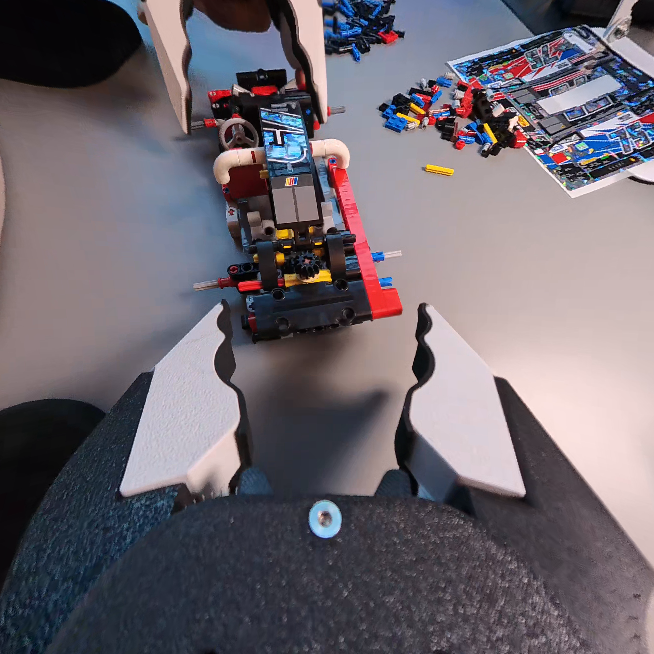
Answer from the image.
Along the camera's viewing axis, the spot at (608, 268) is 207 mm out.
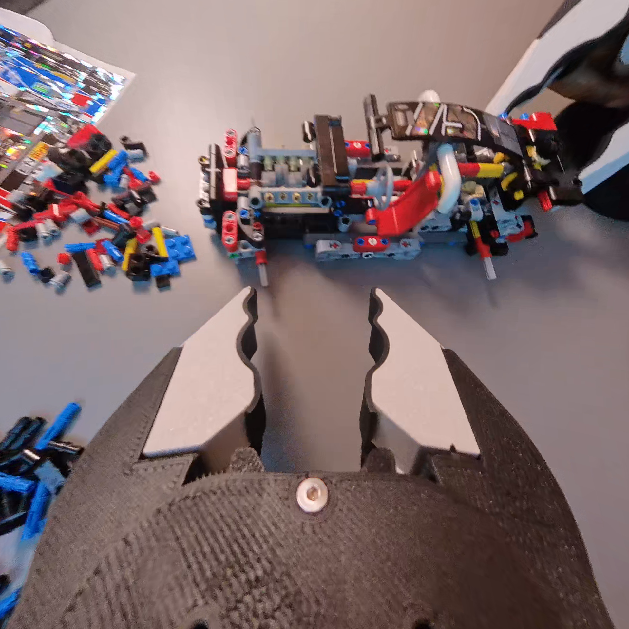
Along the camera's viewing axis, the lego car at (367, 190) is 148 mm out.
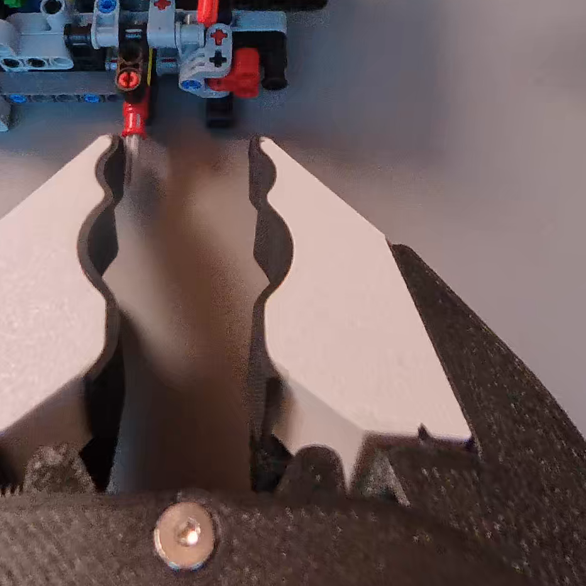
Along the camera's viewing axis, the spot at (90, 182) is 102 mm out.
